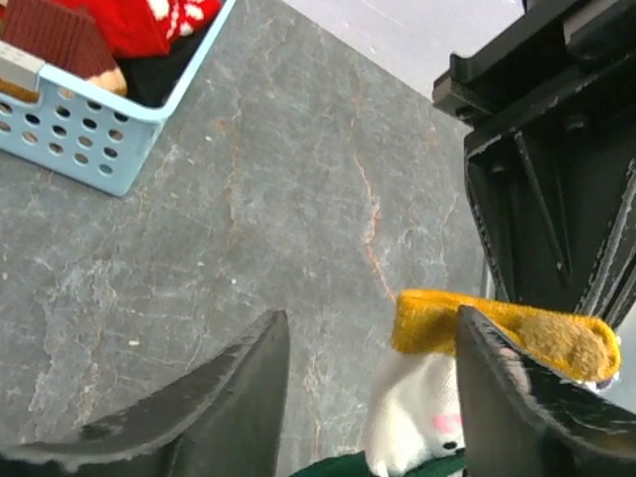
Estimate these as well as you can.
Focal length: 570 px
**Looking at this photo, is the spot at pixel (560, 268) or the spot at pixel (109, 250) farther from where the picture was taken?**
the spot at pixel (109, 250)

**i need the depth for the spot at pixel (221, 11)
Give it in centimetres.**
42.2 centimetres

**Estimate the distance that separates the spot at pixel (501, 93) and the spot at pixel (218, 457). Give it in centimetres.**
13.9 centimetres

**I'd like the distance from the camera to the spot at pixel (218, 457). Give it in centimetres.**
8.8 centimetres

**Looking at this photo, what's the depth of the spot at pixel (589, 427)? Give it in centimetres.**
6.9 centimetres

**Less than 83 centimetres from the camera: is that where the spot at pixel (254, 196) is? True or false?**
true

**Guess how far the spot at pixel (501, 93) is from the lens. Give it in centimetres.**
17.6 centimetres

